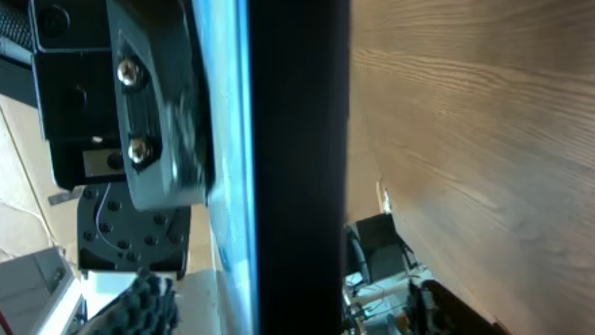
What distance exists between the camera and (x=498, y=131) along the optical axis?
0.431m

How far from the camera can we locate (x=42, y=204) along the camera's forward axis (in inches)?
36.78

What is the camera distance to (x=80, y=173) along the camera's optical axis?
0.484ft

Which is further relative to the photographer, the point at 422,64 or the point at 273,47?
the point at 422,64

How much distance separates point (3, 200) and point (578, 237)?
1.014 meters

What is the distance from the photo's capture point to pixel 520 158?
1.344ft

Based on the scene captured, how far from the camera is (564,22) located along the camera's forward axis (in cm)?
29.8

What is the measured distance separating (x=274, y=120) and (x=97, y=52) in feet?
0.335

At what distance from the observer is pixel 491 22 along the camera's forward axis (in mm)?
380

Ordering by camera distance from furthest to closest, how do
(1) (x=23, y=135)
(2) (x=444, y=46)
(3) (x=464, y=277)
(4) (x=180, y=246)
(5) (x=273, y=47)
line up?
1. (1) (x=23, y=135)
2. (3) (x=464, y=277)
3. (2) (x=444, y=46)
4. (4) (x=180, y=246)
5. (5) (x=273, y=47)

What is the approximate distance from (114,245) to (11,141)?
2.689 feet

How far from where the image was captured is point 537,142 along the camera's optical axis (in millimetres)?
376

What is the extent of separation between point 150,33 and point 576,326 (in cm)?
46.7

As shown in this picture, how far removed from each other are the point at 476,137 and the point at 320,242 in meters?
0.462

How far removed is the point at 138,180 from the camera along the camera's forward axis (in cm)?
11.9

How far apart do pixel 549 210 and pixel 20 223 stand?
3.239 feet

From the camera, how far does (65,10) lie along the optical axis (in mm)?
126

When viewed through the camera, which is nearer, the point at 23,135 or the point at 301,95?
the point at 301,95

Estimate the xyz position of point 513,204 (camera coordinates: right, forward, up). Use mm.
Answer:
(223, 453, -38)

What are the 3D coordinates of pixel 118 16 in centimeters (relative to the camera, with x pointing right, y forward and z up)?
(-4.3, 10.3, 3.6)

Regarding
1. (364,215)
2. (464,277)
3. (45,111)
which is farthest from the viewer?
(364,215)

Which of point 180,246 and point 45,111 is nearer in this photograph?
point 45,111

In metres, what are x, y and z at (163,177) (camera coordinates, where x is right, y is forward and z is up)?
(-0.033, 0.110, -0.002)
